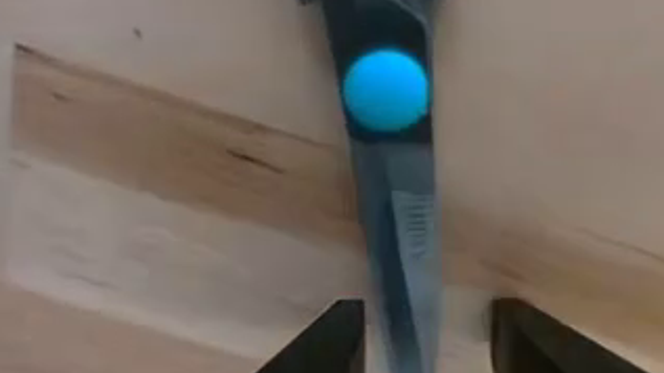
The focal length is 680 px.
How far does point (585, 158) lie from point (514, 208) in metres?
0.013

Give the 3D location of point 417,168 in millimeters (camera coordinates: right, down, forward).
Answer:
(12, -3, 96)

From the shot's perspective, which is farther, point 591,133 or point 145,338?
point 145,338

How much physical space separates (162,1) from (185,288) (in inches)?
1.93

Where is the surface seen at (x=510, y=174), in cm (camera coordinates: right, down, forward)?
(2.7, -0.2, 10.1)

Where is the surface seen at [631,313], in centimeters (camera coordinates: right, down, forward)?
(5.0, 2.1, 10.9)

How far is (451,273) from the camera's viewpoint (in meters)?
0.110

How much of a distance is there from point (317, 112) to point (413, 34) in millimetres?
20

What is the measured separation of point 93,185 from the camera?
11.3 centimetres

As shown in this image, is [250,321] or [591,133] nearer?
[591,133]

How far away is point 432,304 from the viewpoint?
105 mm

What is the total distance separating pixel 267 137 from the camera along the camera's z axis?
105 mm

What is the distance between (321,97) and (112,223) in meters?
0.043

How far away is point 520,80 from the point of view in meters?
0.095

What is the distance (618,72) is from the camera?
0.092 metres

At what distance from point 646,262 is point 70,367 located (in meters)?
0.106

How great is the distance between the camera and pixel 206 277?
0.387 ft

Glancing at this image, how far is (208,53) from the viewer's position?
0.328 feet

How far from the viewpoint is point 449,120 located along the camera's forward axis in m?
0.099

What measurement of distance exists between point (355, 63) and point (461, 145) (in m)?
0.022
